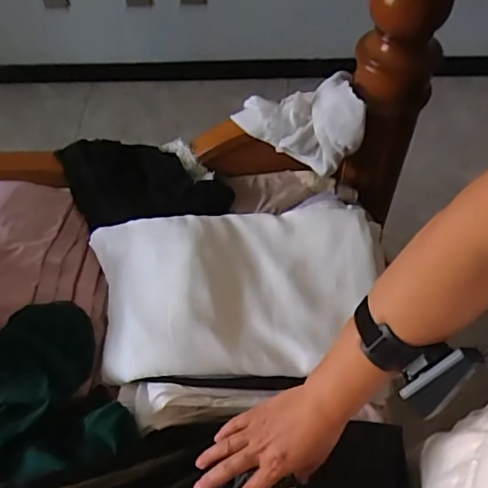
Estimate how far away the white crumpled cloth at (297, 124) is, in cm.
83.1
